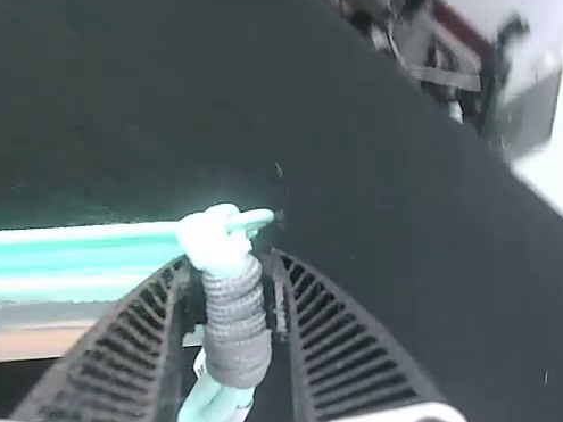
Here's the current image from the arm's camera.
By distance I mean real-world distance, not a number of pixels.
Can you measure the spot at x=358, y=158 to the spot at x=364, y=398?
Answer:
Straight line: 12.9 in.
What's the range from the camera to the spot at x=39, y=224?
Answer:
Around 11.3 in.
Which of the two, the spot at x=119, y=316 or the spot at x=301, y=236, is further from the camera?
Answer:
The spot at x=301, y=236 is deeper.
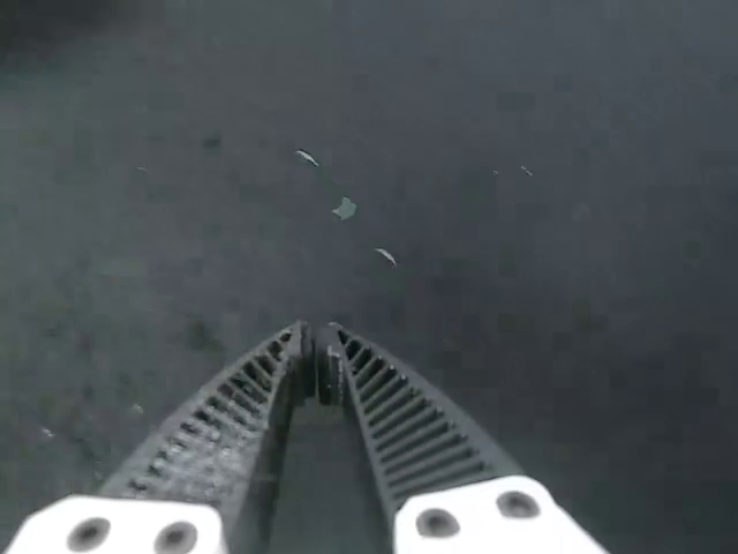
Can you measure the spot at x=510, y=122 to the spot at x=210, y=244?
Answer:
Straight line: 5.8 in.
What's the range from the camera to the spot at x=670, y=253?
Answer:
Around 7.9 in.
Which of the two, the spot at x=718, y=276 or the spot at x=510, y=122, is further from the camera?
Answer:
The spot at x=510, y=122 is deeper.
